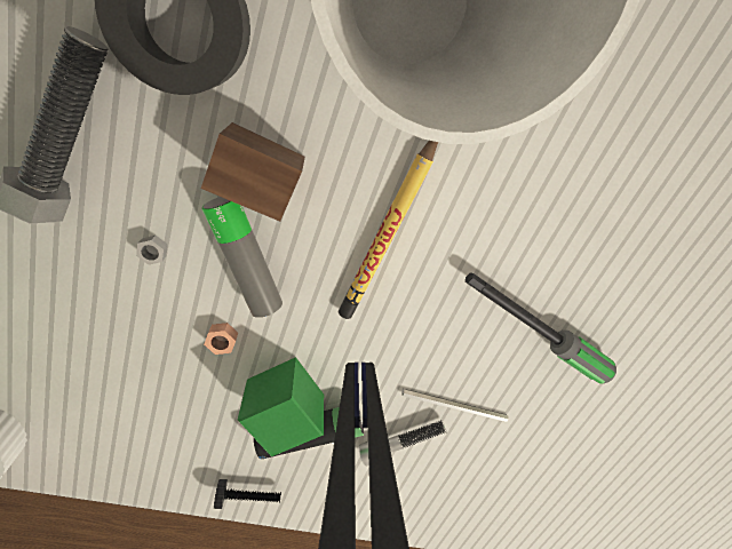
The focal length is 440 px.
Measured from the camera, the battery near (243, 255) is 218 millimeters away.
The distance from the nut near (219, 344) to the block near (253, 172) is 118 millimeters.
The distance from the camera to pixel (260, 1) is 183 millimeters.
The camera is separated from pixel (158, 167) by 212 millimeters.
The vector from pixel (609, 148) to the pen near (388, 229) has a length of 121 millimeters.
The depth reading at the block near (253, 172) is 189 millimeters.
